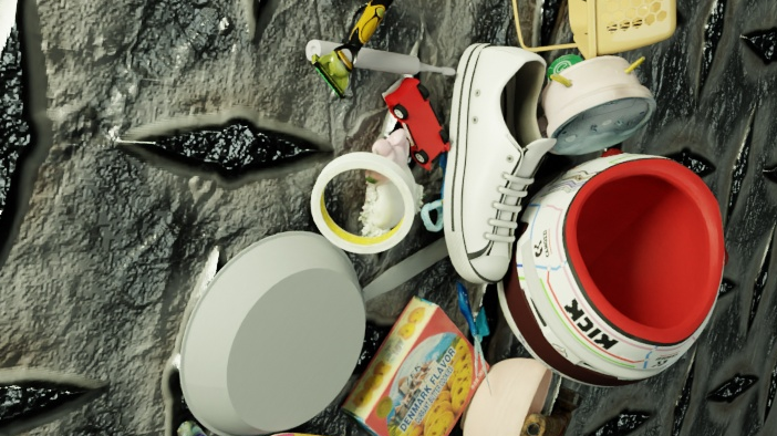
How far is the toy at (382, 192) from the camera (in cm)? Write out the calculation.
Edge pixels: (401, 126), (384, 233)
Real size parallel to the image plane ≈ 10.3 cm
Apparent size = √((401 − 384)² + (233 − 126)²) = 108 px
Focal length ≈ 1020 px
Distance = focal length × real size / apparent size = 1020 × 10.3 / 108 = 97.3 cm
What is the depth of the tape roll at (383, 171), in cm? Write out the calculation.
Edge pixels: (310, 203), (420, 203)
Real size parallel to the image plane ≈ 9.9 cm
Apparent size = 420 − 310 = 110 px
Distance = focal length × real size / apparent size = 1020 × 9.9 / 110 = 91.8 cm
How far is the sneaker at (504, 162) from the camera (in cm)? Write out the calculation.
Edge pixels: (510, 45), (486, 282)
Real size parallel to the image plane ≈ 24.0 cm
Apparent size = √((510 − 486)² + (282 − 45)²) = 238 px
Distance = focal length × real size / apparent size = 1020 × 24.0 / 238 = 102.9 cm
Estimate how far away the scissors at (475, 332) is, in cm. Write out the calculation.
Edge pixels: (461, 281), (484, 379)
Real size parallel to the image plane ≈ 11.0 cm
Apparent size = √((484 − 461)² + (379 − 281)²) = 101 px
Distance = focal length × real size / apparent size = 1020 × 11.0 / 101 = 111.1 cm
